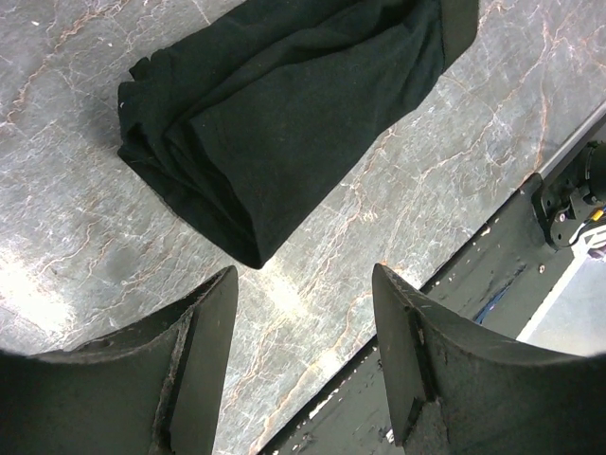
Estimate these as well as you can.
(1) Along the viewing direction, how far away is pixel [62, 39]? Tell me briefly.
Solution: Roughly 168 millimetres from the viewpoint.
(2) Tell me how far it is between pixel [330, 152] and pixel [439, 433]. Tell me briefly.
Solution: It's about 175 millimetres.
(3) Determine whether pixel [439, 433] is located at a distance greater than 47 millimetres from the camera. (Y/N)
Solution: Y
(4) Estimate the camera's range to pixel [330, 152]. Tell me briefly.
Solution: The depth is 225 millimetres.
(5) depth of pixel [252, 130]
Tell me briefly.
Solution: The camera is 192 millimetres from pixel [252, 130].
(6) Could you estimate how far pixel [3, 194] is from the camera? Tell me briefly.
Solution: I'd say 160 millimetres.
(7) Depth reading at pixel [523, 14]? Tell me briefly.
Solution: Roughly 339 millimetres from the viewpoint.
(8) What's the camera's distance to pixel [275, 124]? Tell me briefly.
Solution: Around 200 millimetres.
